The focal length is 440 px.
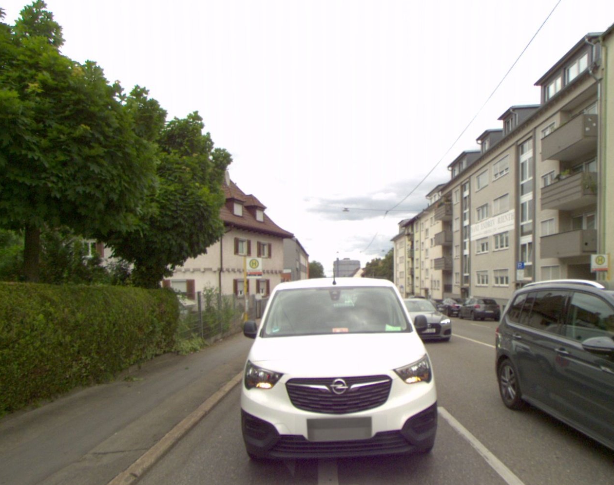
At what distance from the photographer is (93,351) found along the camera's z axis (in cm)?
705

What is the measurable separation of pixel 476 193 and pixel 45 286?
3524 centimetres

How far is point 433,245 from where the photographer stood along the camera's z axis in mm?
54171

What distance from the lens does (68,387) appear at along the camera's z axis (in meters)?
6.42

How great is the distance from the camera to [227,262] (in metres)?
30.3

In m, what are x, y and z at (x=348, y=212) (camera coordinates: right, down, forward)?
(3.37, -2.24, 35.00)

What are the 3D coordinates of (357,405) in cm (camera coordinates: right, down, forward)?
(41, 130, 337)

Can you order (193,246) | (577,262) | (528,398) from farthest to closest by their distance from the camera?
(577,262), (193,246), (528,398)

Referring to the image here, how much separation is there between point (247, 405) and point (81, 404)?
13.5 feet

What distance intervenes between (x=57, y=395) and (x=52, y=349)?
80 centimetres

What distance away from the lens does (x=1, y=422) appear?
5211mm

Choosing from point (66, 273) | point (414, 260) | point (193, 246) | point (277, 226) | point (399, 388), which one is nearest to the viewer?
point (399, 388)

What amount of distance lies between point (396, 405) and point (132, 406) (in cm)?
468

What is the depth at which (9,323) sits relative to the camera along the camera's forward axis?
533 cm

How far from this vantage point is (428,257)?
57.4 meters

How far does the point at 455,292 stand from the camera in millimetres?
44360

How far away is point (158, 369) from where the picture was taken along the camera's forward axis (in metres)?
9.77

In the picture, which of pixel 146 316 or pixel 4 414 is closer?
pixel 4 414

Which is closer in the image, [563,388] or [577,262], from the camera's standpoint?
[563,388]

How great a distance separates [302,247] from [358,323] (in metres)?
59.3

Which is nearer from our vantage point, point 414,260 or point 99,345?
point 99,345

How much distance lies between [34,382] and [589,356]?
6.37m

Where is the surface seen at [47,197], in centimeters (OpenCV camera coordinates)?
(-310, -49, 577)
